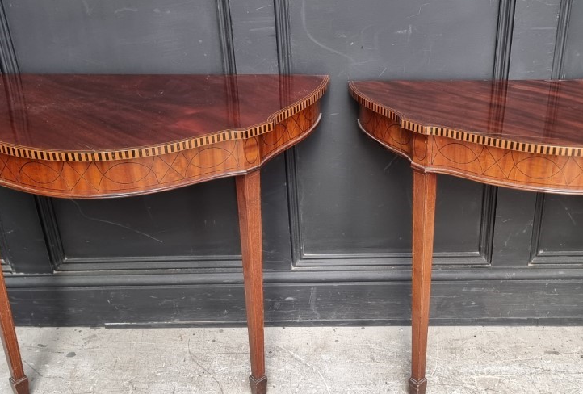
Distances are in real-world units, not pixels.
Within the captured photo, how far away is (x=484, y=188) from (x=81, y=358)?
1613 millimetres

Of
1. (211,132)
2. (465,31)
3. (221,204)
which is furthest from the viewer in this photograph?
(221,204)

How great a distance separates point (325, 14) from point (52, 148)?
95cm

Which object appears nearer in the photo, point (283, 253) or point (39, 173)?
point (39, 173)

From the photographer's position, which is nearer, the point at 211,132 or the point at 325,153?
the point at 211,132

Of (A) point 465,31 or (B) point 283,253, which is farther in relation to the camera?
(B) point 283,253

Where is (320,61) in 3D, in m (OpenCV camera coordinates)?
(0.10, -0.45, 1.97)

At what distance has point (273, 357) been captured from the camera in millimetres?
2207

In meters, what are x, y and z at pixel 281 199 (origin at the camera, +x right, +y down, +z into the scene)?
(-0.04, 0.01, 2.18)

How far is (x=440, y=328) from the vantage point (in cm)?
231

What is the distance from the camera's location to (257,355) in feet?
6.40

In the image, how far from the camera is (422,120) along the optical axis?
1538 millimetres

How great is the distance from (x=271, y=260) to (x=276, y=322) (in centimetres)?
27

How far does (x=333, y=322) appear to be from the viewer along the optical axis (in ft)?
7.70

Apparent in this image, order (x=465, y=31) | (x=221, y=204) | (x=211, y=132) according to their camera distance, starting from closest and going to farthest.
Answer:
(x=211, y=132), (x=465, y=31), (x=221, y=204)

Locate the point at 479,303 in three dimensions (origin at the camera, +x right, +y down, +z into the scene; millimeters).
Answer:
(732, 413, 2274)

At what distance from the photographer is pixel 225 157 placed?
5.06 ft

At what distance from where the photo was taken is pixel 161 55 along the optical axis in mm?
2010

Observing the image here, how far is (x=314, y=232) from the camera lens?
2250 millimetres

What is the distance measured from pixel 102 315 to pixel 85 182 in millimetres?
1078

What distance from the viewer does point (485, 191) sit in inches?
83.0

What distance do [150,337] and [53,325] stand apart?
0.42 metres

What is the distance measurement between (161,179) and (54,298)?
1170 millimetres
